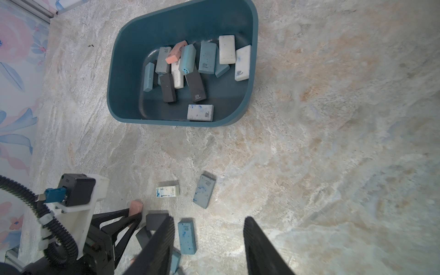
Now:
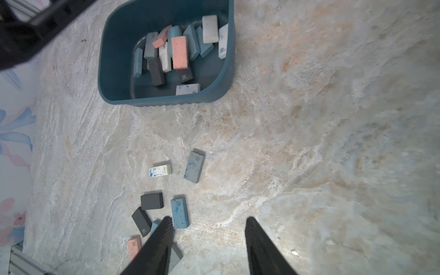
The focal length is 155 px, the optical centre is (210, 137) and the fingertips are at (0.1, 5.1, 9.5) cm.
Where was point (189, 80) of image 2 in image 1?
[202, 100]
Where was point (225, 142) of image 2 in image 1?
[238, 168]
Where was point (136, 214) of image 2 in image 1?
[140, 233]
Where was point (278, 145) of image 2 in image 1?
[294, 177]
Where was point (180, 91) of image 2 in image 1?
[193, 111]
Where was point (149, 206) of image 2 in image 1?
[154, 227]
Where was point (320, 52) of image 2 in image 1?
[343, 85]
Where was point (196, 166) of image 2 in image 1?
[206, 191]
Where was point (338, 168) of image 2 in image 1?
[358, 208]
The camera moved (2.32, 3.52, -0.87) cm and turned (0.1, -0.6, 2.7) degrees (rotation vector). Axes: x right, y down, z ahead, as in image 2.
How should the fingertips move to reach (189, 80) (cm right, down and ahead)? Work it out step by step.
Same point in image 1: (202, 100)
Lens distortion: small, but non-square pixels can throw off triangulation
Estimated depth ≈ 26.8 cm
Right of the camera ≈ -3.6 cm
Down from the camera ≈ -9.1 cm
From the fingertips = (right, down, depth) − fingertips = (-3.6, -9.1, 26.8) − (0.1, 5.1, 9.5) = (-3.7, -14.2, 17.3) cm
Is that point where the fingertips would close? no
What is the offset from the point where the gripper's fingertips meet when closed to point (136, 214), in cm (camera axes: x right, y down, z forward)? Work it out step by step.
Same point in image 1: (140, 233)
Lens distortion: small
Corrected for the turn = (140, 233) rotated by (-0.1, 0.6, -2.7) degrees = (146, 236)
Shift in y = 236 − 214 = 22 px
Pixels from centre = 236 − 137 = 99 px
Depth = (focal length × move down − pixels from centre × move ahead) ÷ shift = (155 × 3.52 − 99 × (-0.87)) ÷ 22 = (545.6 − (-86.13)) ÷ 22 = 631.73 ÷ 22 = 28.7 cm
Right of the camera ≈ -13.6 cm
Down from the camera ≈ 13.3 cm
From the fingertips = (right, down, depth) − fingertips = (-13.6, 13.3, 28.7) − (0.1, 5.1, 9.5) = (-13.7, 8.2, 19.2) cm
Is that point where the fingertips would close? no
